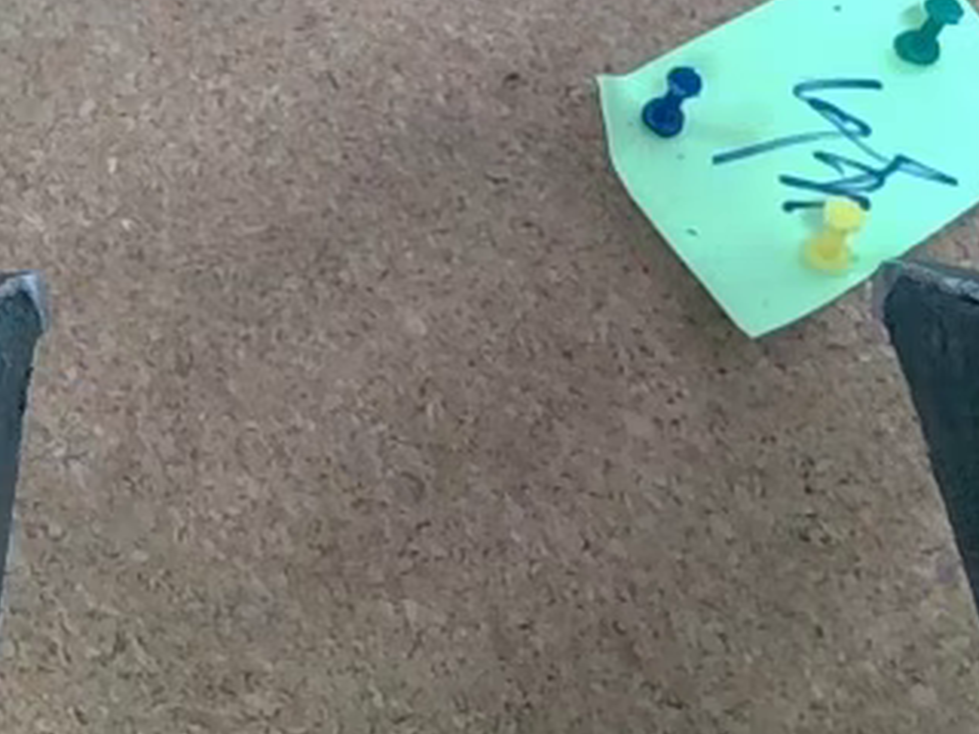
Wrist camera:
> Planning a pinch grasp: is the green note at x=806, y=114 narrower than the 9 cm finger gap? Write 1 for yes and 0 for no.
1
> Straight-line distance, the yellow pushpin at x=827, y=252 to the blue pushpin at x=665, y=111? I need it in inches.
It comes to 1.4 in.
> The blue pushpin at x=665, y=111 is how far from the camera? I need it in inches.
8.3 in from the camera.
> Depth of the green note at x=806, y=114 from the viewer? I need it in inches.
About 8.3 in from the camera.
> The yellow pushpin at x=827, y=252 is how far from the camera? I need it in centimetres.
Maybe 19.9 cm.
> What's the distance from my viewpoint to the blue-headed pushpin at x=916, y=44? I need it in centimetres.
The depth is 21.6 cm.
